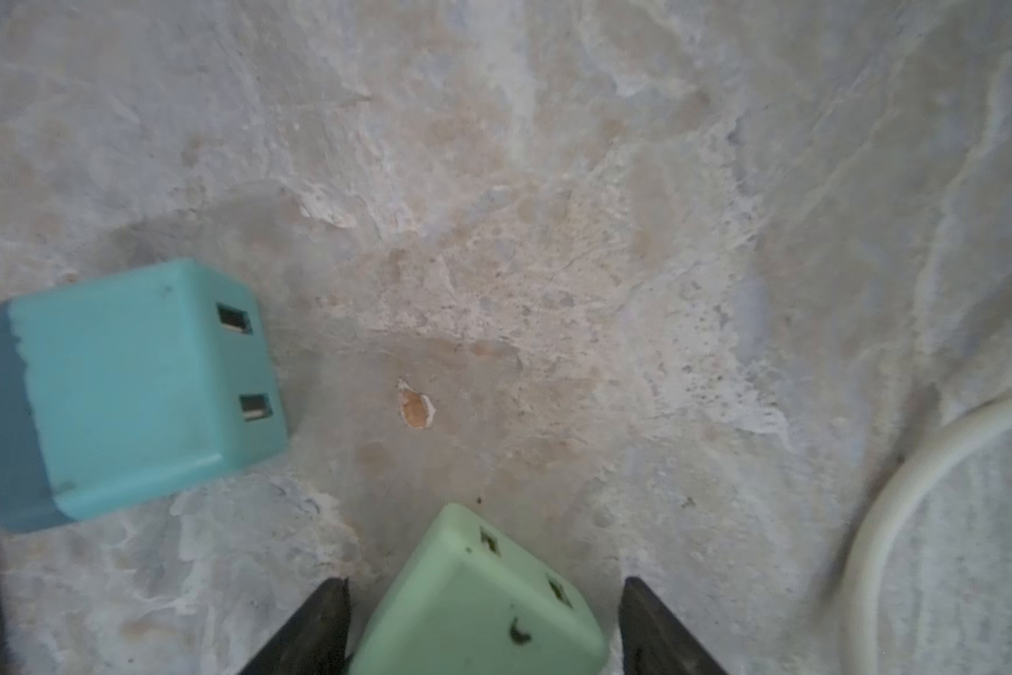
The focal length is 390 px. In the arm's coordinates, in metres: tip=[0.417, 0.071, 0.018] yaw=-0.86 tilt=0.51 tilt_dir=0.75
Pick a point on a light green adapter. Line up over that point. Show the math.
Light green adapter: at (481, 629)
Going straight down, the gripper lands at: (469, 602)
Offset right in the picture: about 0.003 m
Offset up in the picture: about 0.007 m, ignoring height (the point only appears below the landing spot because of the viewpoint)
Picture right, in the arm's axes = (cos(yaw), sin(yaw)) = (cos(-0.86), sin(-0.86)) = (0.652, -0.758)
Picture up, in the arm's axes = (-sin(yaw), cos(yaw)) = (0.758, 0.652)
Move = offset right * picture right + offset up * picture up = 0.003 * (0.652, -0.758) + 0.007 * (0.758, 0.652) = (0.007, 0.002) m
New position = tip + move = (0.417, 0.071) + (0.007, 0.002) = (0.424, 0.073) m
Length of the move = sqrt(0.007^2 + 0.002^2) = 0.007 m
Lined up already (within 0.02 m)? 0.007 < 0.02, so yes
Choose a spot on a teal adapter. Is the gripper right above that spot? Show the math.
Teal adapter: at (119, 383)
Going straight down, the gripper lands at: (469, 602)
Offset right in the picture: about -0.062 m
Offset up in the picture: about 0.049 m
Picture right, in the arm's axes = (cos(yaw), sin(yaw)) = (cos(-0.86), sin(-0.86)) = (0.652, -0.758)
Picture up, in the arm's axes = (-sin(yaw), cos(yaw)) = (0.758, 0.652)
Move = offset right * picture right + offset up * picture up = -0.062 * (0.652, -0.758) + 0.049 * (0.758, 0.652) = (-0.003, 0.079) m
New position = tip + move = (0.417, 0.071) + (-0.003, 0.079) = (0.414, 0.150) m
Length of the move = sqrt((-0.003)^2 + 0.079^2) = 0.079 m
Lined up (within 0.02 m)? 0.079 >= 0.02, so no
